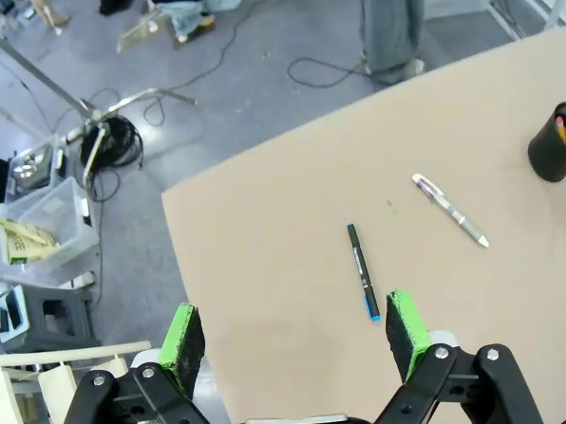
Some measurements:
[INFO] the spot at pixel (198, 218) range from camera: 0.517 meters
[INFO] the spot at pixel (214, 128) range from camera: 1.642 meters
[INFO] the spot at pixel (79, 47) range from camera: 2.225 meters
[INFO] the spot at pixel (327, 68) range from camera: 1.608 meters
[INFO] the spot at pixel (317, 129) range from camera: 0.516 meters
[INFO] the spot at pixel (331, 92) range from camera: 1.563 meters
